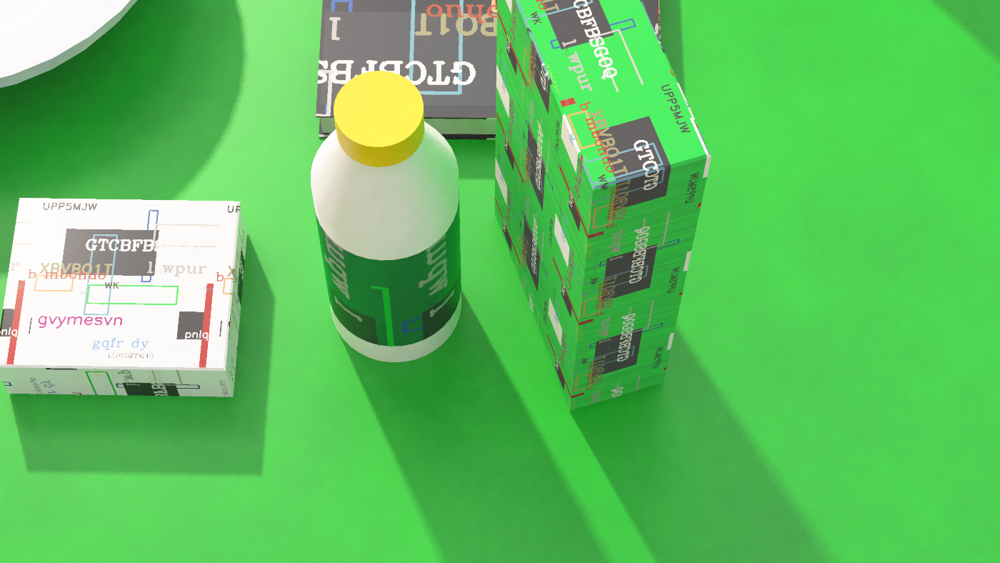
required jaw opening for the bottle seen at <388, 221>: 5.1 centimetres
